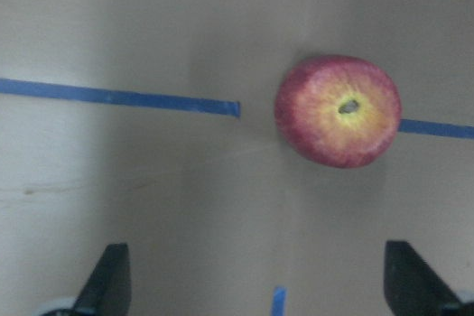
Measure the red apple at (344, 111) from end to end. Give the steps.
Real size ≈ 7.5 cm
Edges: (277, 95), (398, 125)
Size in the image = √((398 - 277)² + (125 - 95)²) = 125 px
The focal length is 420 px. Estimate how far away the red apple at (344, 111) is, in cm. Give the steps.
Distance from the camera = focal length · real size / size in the image = 420 · 7.5 / 125 = 25.2 cm
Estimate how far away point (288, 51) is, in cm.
30.1
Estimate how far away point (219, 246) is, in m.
0.316
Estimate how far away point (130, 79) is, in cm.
29.4
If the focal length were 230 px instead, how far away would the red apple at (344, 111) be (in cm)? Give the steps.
Distance from the camera = focal length · real size / size in the image = 230 · 7.5 / 125 = 13.8 cm
